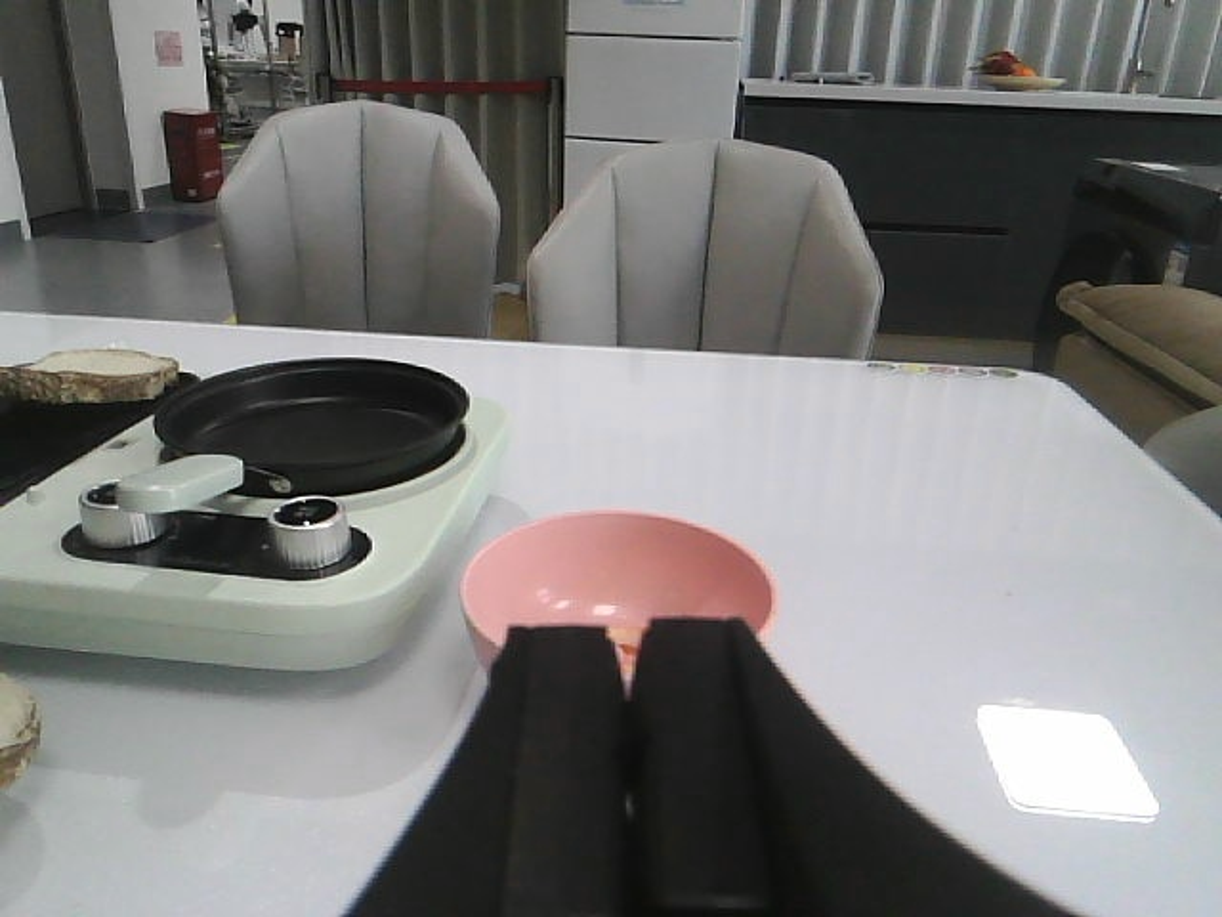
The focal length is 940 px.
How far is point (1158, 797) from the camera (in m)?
0.37
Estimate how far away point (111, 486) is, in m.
0.41
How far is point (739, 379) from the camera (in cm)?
84.2
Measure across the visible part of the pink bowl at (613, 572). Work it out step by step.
Actual size ≈ 12.9 cm
Opposite edges: (461, 585), (773, 598)
Size in pixels = √((773 − 461)² + (598 − 585)²) = 312 px
